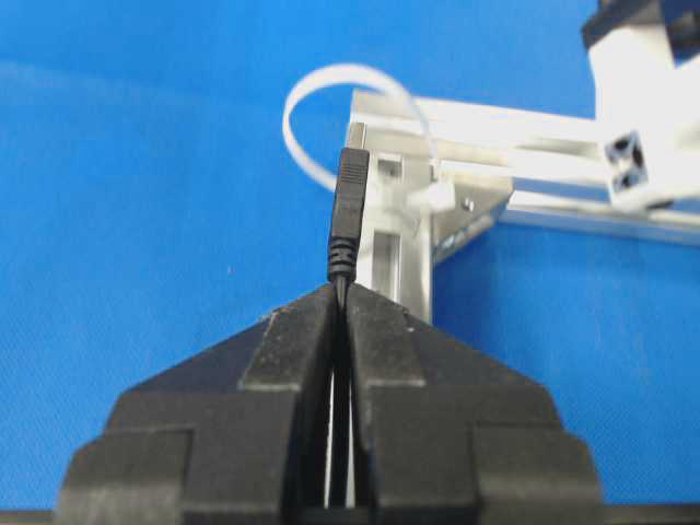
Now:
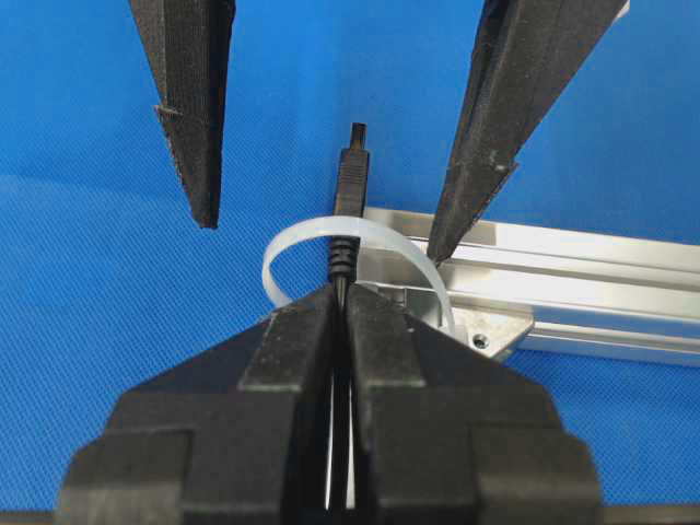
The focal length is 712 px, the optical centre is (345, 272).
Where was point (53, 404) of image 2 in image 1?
[100, 257]
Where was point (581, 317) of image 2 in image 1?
[554, 188]
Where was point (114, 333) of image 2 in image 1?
[150, 202]
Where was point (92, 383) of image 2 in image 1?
[132, 241]
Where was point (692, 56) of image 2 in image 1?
out of view
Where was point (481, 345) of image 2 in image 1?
[467, 208]
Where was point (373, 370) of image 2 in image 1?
on the gripper
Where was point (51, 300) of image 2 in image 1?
[95, 175]
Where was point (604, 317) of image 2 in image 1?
[574, 188]
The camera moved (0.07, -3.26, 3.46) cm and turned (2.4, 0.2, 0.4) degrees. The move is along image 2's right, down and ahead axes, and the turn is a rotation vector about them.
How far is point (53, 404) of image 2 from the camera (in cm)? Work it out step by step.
In image 1: (100, 257)
Lens distortion: small
With the camera's turn undone = (100, 257) rotated by (-2.4, -0.2, -0.4) degrees = (97, 289)
Shift in y = 289 - 404 = -115 px
Pixels from centre = 289 - 272 = 17 px
Depth = (focal length * move down - pixels from centre * move ahead) / shift = (712 * (-3.26) - 17 * 3.46) / (-115) = (-2321.12 - 58.82) / (-115) = -2379.94 / (-115) = 20.7 cm
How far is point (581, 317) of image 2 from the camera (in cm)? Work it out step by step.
In image 1: (554, 188)
Lens distortion: small
With the camera's turn undone = (554, 188) rotated by (-2.4, -0.2, -0.4) degrees = (550, 217)
Shift in y = 217 - 317 = -100 px
Pixels from centre = 217 - 272 = -55 px
Depth = (focal length * move down - pixels from centre * move ahead) / shift = (712 * (-3.26) - (-55) * 3.46) / (-100) = (-2321.12 - (-190.3)) / (-100) = -2130.82 / (-100) = 21.3 cm
